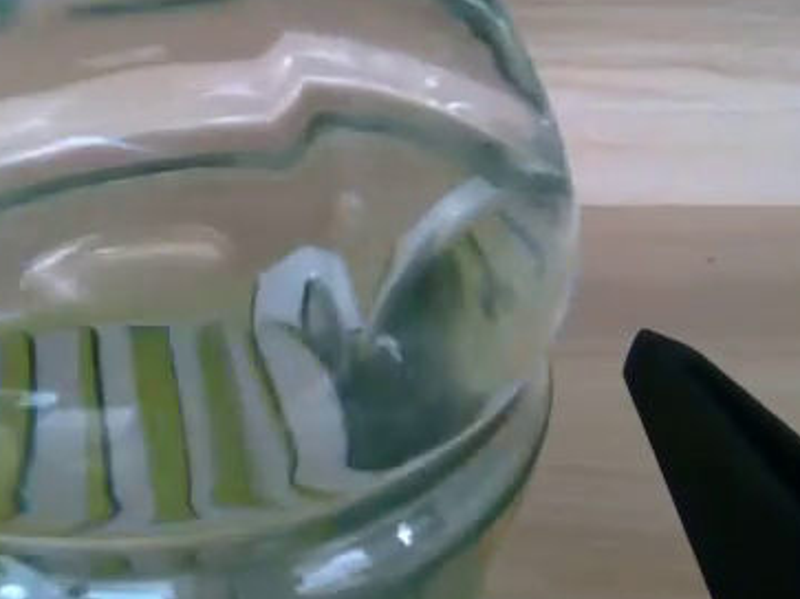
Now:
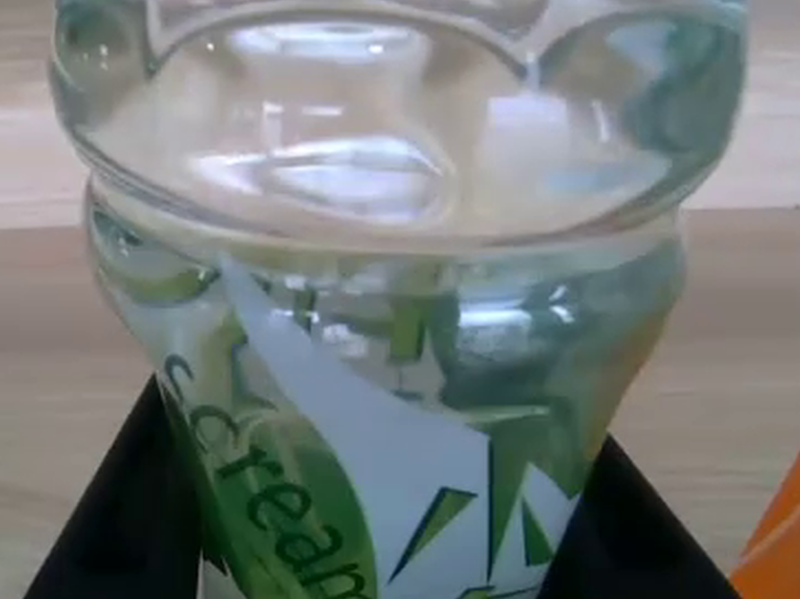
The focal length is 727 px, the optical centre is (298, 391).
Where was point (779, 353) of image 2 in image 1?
out of view
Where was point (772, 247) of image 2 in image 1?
out of view
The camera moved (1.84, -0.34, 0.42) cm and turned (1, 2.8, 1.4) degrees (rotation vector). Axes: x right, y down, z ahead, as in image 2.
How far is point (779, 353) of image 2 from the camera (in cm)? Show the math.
Same point in image 1: out of view, so can't triangulate
Depth ≈ 35.0 cm
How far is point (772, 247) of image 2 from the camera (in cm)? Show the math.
Same point in image 1: out of view, so can't triangulate
Depth ≈ 43.2 cm
